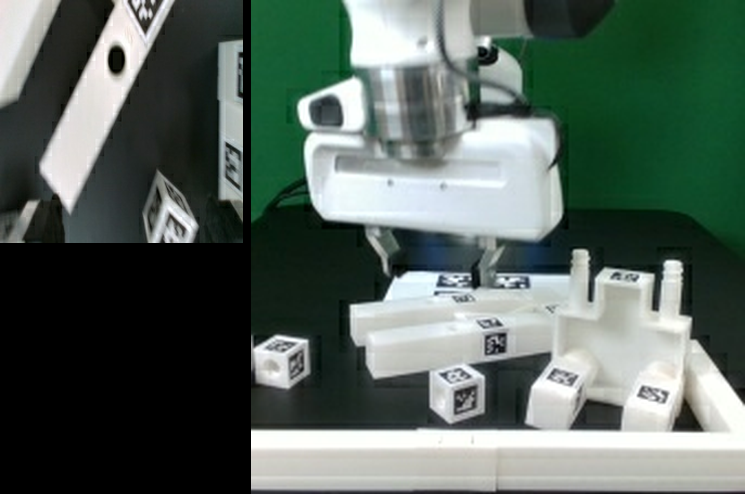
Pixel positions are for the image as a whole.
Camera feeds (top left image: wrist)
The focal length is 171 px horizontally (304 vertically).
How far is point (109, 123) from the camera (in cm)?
14.2
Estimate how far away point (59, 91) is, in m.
0.17
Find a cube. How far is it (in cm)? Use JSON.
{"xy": [171, 208], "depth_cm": 15.0}
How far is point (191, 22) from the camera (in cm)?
16.3
